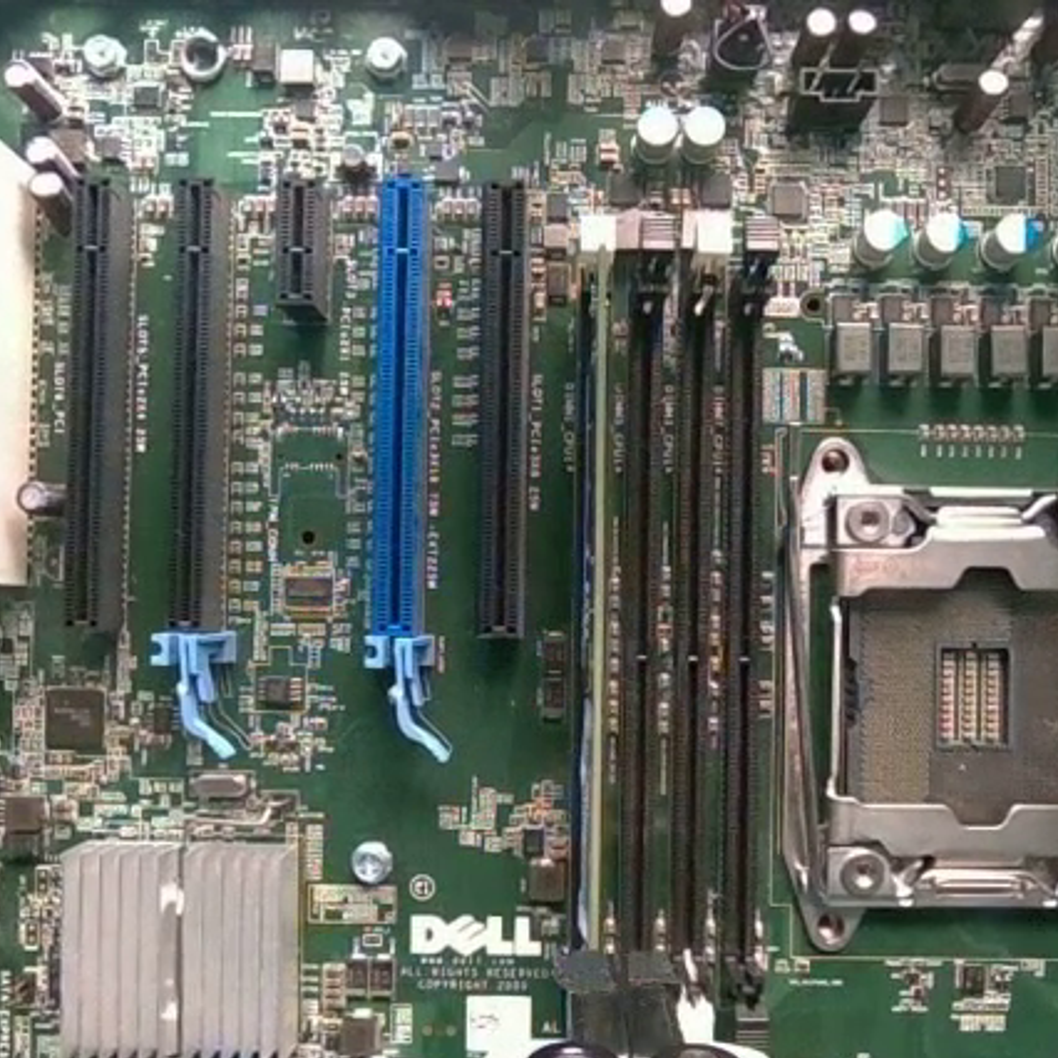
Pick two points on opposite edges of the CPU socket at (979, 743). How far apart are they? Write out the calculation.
True size ~ 8.4 cm
Endpoints: (978, 906), (981, 489)
Size in the image = sqrt((981 - 978)**2 + (906 - 489)**2) = 417 px
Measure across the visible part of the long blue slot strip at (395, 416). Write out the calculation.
True size ~ 10.9 cm
Endpoints: (385, 182), (409, 738)
Size in the image = sqrt((409 - 385)**2 + (738 - 182)**2) = 557 px
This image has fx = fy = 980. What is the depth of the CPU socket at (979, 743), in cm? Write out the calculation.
Depth = focal length * true size / size in the image = 980 * 8.4 / 417 = 19.7 cm
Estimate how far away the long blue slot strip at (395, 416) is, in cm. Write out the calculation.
Depth = focal length * true size / size in the image = 980 * 10.9 / 557 = 19.2 cm
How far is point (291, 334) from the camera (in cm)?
20.1
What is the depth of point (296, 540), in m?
0.200
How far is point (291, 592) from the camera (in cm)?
20.0
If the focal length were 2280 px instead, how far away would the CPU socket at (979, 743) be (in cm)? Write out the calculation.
Depth = focal length * true size / size in the image = 2280 * 8.4 / 417 = 45.9 cm
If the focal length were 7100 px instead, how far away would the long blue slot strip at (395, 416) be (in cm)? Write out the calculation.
Depth = focal length * true size / size in the image = 7100 * 10.9 / 557 = 138.9 cm
